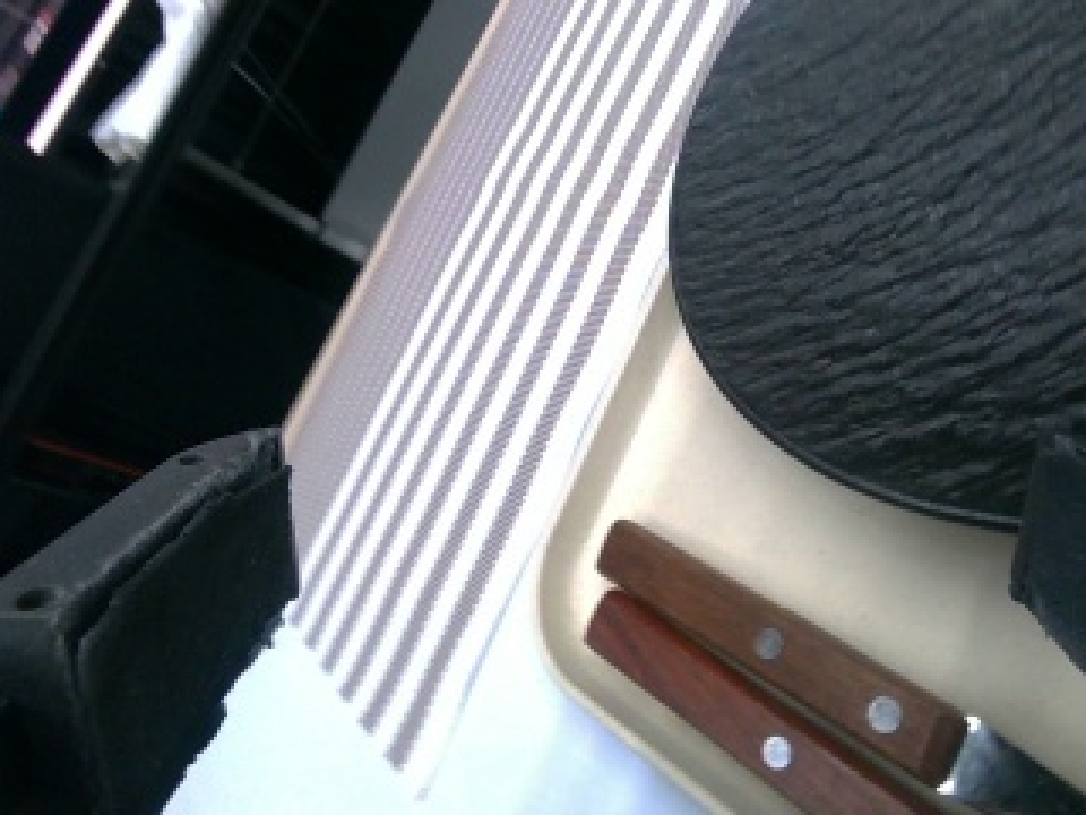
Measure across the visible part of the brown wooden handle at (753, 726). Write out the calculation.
True span ≈ 1.4 cm
Edges: (733, 757), (771, 701)
Span in the image = √((771 - 733)² + (757 - 701)²) = 68 px
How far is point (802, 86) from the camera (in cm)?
20.0
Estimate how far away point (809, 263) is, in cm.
17.5
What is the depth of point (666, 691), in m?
0.166
